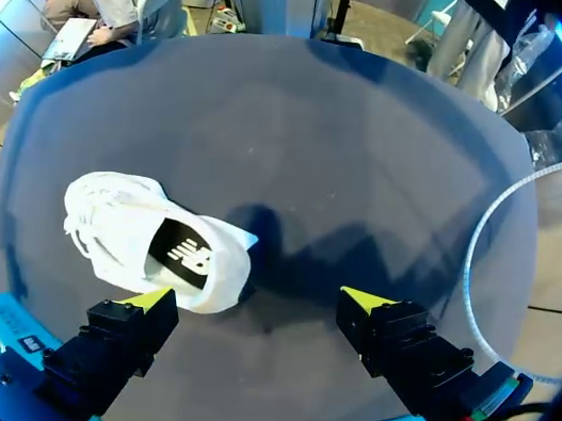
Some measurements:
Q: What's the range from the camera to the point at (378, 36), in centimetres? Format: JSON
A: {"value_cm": 124.6}
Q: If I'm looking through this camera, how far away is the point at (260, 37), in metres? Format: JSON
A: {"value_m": 0.307}
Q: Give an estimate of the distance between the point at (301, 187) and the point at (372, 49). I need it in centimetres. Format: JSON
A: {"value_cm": 159.1}
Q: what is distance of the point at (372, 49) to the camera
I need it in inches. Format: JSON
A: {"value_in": 47.7}
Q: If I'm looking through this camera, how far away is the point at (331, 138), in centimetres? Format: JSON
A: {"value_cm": 28.6}
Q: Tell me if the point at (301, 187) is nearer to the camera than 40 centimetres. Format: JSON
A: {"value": true}
